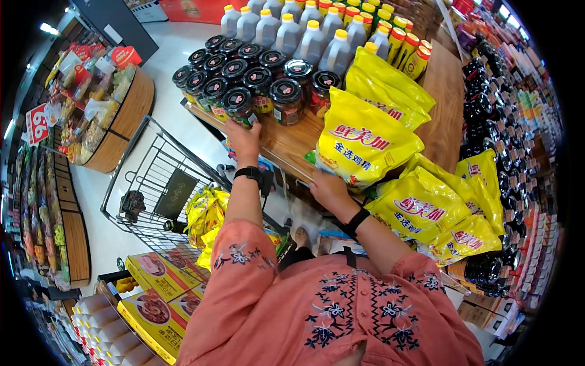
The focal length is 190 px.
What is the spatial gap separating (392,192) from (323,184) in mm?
169

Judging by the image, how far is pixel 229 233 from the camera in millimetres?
338

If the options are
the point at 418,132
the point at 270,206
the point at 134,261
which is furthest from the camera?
the point at 270,206

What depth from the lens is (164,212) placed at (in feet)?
2.671

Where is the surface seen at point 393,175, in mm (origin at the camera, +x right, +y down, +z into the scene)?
(301, -15, 440)

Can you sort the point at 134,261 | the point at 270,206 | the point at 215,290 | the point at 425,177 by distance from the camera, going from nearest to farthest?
1. the point at 215,290
2. the point at 425,177
3. the point at 134,261
4. the point at 270,206

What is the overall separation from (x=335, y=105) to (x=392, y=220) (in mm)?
296

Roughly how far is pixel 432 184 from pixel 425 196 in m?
0.046

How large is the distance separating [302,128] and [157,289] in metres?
1.157

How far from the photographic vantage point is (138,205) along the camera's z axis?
0.668 m

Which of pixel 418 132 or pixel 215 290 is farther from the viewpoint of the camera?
pixel 418 132

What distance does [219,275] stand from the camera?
246 mm

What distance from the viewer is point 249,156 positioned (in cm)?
47.3

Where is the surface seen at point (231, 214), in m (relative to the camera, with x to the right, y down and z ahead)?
(-0.109, 0.071, 0.390)

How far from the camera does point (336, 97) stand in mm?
321

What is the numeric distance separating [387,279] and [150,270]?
128.6cm

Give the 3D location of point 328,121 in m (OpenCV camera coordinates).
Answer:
(0.102, -0.130, 0.387)

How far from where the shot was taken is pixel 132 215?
62.6 centimetres

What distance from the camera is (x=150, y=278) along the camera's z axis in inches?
32.41

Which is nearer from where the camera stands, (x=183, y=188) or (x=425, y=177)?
(x=425, y=177)

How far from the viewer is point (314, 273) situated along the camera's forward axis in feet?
1.046

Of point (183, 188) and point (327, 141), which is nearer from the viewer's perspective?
point (327, 141)

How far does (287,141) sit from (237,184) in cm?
23.8
